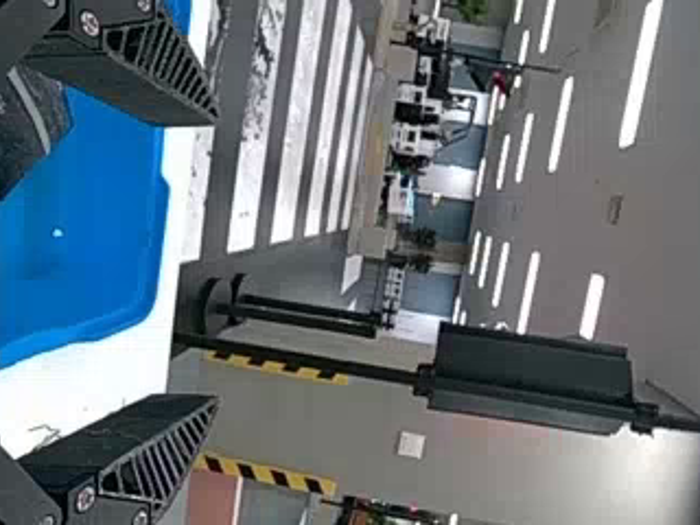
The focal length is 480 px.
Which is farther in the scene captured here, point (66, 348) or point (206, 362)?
point (206, 362)

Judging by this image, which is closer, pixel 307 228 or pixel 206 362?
pixel 206 362

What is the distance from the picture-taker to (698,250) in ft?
8.715

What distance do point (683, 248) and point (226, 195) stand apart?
2.795 m

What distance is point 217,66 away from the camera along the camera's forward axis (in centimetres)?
216.9

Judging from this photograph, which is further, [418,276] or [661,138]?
[418,276]

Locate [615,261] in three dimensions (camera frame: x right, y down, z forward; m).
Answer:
(2.216, -0.010, 3.758)

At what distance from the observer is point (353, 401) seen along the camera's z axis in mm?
2465

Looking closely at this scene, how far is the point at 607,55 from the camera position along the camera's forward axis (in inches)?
190.45

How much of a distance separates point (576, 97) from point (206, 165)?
16.858 ft

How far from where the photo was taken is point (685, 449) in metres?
2.213

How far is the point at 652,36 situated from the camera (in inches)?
148.75

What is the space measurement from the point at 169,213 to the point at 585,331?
169.08 inches

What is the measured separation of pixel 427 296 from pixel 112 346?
10697mm

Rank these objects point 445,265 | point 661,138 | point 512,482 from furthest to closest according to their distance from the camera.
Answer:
point 445,265 > point 661,138 > point 512,482

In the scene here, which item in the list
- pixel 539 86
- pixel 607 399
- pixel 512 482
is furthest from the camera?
pixel 539 86

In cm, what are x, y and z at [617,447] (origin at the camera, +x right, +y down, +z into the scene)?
(134.8, 93.4, 226.3)

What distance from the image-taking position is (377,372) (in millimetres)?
1669

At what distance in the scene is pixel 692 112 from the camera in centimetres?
300.4

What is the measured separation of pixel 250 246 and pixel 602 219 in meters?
3.183

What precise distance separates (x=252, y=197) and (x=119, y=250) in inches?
100.74

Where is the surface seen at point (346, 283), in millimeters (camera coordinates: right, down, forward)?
(-35, 308, 7101)

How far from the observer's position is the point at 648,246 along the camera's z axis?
3.268 meters
